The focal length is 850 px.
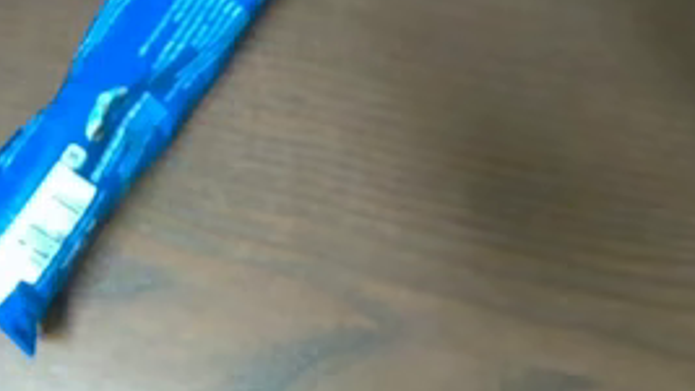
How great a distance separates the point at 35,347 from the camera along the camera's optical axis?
0.301 meters

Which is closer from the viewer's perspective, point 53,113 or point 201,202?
point 53,113

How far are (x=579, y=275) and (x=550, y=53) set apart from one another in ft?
0.288

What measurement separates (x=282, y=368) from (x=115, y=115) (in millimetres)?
105

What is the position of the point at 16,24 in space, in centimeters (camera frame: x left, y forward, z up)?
(12.5, 32.4, 6.5)

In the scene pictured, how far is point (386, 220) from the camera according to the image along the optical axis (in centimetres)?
31.5

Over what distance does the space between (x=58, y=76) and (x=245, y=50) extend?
0.070 m

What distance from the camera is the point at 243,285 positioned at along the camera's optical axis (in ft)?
1.011

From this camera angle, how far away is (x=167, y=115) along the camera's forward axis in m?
0.301

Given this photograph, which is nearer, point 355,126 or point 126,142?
point 126,142

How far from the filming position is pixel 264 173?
316 millimetres

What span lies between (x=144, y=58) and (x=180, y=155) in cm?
4.6

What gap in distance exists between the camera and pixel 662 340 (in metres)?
0.309

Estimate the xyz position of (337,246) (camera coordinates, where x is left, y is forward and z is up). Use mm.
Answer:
(3, 312, -18)

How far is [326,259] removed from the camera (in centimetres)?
31.1

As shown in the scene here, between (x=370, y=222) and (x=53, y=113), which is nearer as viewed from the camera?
(x=53, y=113)

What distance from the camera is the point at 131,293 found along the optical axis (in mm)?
307

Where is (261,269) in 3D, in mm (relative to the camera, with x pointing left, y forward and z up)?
(31, 310, -27)

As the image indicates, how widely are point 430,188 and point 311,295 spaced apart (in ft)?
0.196

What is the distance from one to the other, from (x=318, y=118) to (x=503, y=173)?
7.3 centimetres

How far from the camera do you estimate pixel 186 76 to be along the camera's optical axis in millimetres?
296
